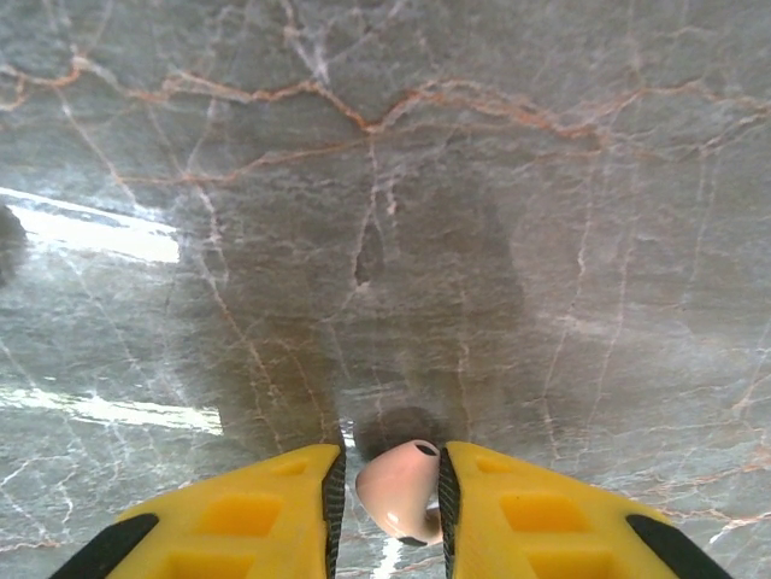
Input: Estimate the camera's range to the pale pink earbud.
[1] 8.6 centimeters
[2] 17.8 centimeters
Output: 1
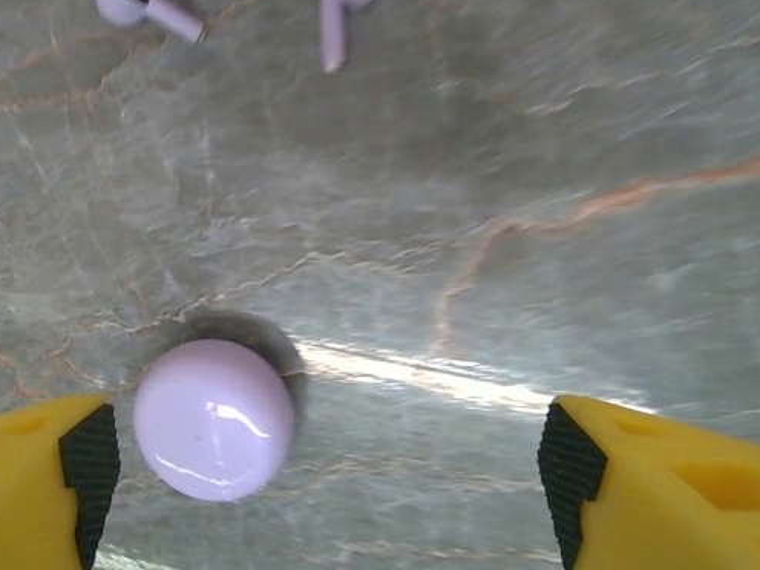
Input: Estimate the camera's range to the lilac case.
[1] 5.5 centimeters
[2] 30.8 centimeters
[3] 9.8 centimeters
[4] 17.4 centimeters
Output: 4
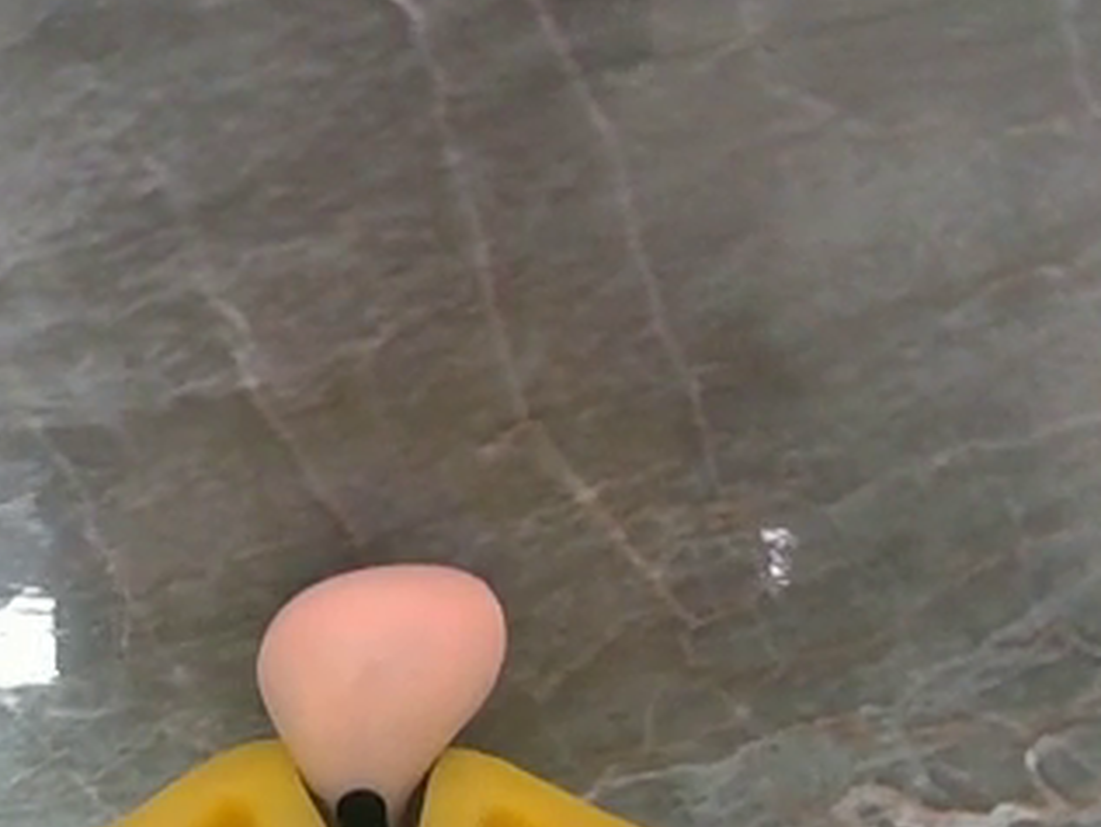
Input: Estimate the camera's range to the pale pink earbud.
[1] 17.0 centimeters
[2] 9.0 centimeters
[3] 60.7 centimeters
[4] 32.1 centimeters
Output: 2
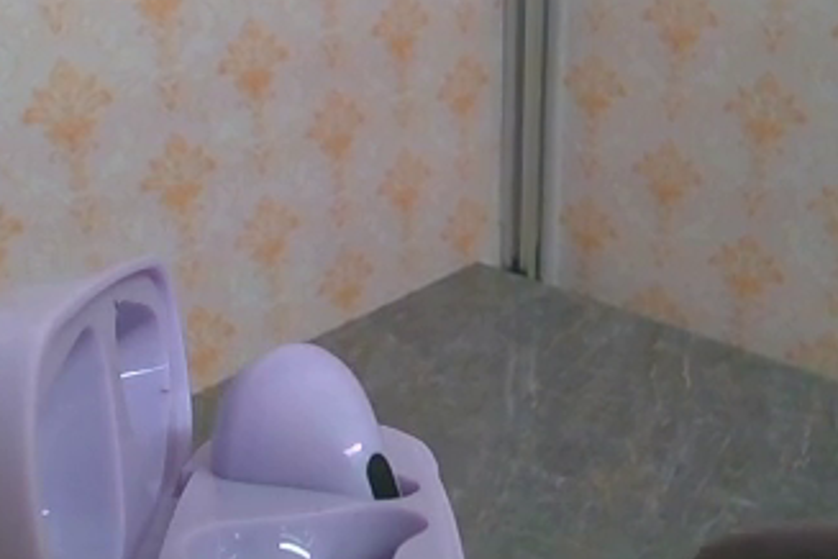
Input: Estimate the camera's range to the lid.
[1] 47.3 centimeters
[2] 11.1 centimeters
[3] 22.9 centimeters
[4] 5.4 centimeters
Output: 4
